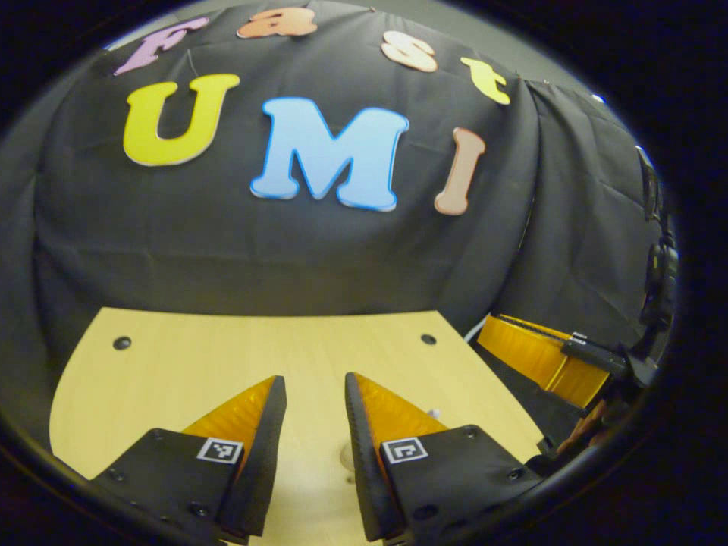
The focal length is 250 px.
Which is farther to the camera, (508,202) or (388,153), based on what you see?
(508,202)

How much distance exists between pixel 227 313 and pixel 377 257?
0.518 metres

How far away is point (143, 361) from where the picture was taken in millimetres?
382

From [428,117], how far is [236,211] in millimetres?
599

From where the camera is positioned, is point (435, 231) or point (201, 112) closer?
point (201, 112)

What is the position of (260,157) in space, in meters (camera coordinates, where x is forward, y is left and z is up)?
(0.452, 0.222, 0.304)

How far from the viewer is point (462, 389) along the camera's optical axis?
2.113 ft

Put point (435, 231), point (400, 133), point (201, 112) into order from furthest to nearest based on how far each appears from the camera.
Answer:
point (435, 231) > point (400, 133) > point (201, 112)

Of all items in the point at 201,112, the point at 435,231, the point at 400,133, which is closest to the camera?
the point at 201,112

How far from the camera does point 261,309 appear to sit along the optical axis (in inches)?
27.45

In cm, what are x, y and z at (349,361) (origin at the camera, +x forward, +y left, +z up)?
(64.9, 3.2, -28.8)

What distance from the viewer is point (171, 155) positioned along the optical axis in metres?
0.349

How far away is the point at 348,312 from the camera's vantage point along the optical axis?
844mm

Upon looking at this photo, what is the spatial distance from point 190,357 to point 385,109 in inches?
35.32

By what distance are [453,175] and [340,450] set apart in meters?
0.879

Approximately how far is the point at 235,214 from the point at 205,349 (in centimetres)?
42.1

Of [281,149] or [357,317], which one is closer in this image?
[281,149]

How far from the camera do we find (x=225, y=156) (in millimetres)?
415

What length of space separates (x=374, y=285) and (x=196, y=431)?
0.757 metres

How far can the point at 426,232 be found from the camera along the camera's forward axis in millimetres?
758

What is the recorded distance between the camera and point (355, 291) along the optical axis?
0.796 metres

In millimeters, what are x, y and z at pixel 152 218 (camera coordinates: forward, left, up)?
(409, 513, 163)

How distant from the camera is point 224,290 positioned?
2.008 ft
